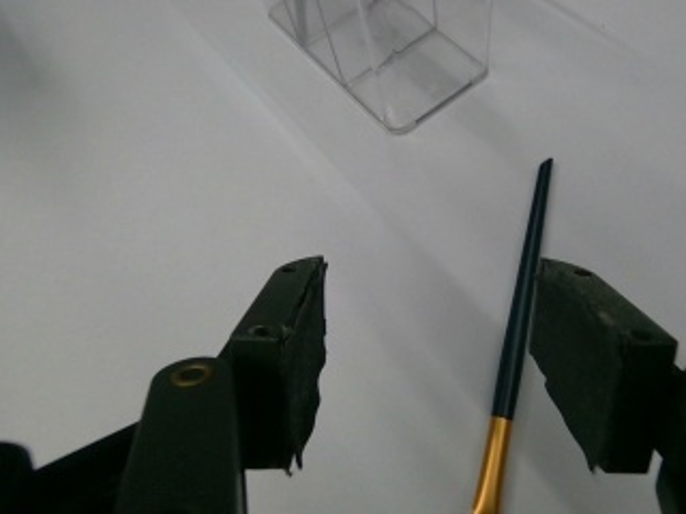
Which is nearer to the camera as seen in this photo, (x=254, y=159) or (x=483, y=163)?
(x=483, y=163)

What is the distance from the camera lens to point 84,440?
7.60 inches

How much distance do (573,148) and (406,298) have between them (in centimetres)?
9.6

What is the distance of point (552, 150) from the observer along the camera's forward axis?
0.630ft

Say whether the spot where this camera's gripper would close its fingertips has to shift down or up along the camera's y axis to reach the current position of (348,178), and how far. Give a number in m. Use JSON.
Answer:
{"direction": "up", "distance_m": 0.042}

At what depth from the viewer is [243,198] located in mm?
223

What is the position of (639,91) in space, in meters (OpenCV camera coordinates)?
(0.131, -0.073, 0.194)

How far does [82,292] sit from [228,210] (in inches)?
3.01

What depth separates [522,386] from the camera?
15.7 centimetres

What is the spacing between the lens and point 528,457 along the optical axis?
0.148 metres

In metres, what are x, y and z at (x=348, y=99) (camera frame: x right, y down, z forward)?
(0.003, -0.078, 0.232)

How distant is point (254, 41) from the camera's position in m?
0.268

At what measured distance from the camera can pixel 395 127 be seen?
216 mm

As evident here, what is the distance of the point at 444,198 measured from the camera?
0.196m

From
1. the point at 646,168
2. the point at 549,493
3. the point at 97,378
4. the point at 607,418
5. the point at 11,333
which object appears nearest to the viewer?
the point at 607,418

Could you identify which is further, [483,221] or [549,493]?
[483,221]

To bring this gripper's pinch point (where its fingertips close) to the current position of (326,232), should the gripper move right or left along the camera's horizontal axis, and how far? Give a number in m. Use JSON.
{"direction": "left", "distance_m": 0.025}

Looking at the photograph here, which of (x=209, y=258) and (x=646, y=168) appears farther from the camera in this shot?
(x=209, y=258)

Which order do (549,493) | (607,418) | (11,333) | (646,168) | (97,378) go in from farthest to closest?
(11,333) → (97,378) → (646,168) → (549,493) → (607,418)

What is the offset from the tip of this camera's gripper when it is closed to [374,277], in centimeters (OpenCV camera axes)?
(-0.6, 0.2, 7.8)

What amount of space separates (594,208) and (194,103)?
208 mm

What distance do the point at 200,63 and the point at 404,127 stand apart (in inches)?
5.23

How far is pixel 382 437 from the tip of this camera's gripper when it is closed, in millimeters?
77

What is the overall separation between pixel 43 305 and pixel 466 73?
0.739 feet

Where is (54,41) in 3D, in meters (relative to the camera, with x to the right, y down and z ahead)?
(-0.185, -0.139, 0.315)

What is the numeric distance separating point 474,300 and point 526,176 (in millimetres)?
60

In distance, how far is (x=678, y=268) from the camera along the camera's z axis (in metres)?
0.159
